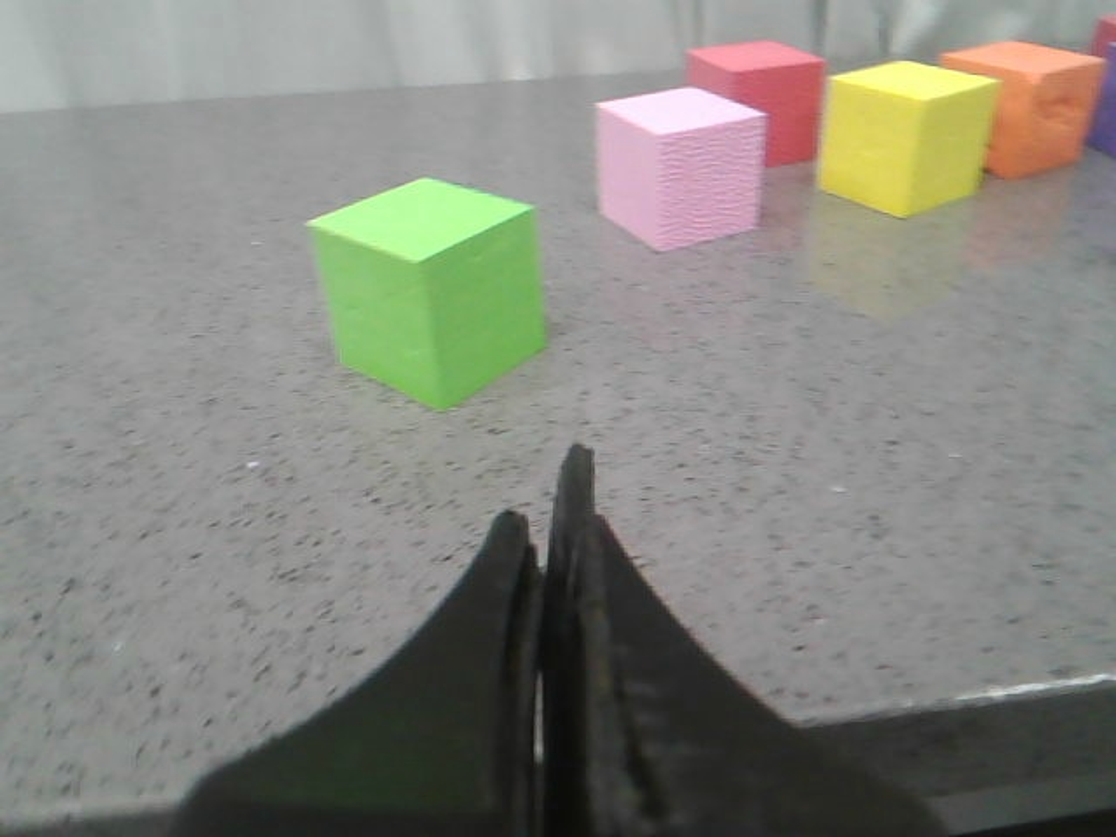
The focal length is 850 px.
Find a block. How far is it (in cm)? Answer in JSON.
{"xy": [428, 262], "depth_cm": 28.6}
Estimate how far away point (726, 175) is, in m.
0.423
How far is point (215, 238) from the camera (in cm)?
46.9
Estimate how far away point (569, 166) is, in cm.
54.8
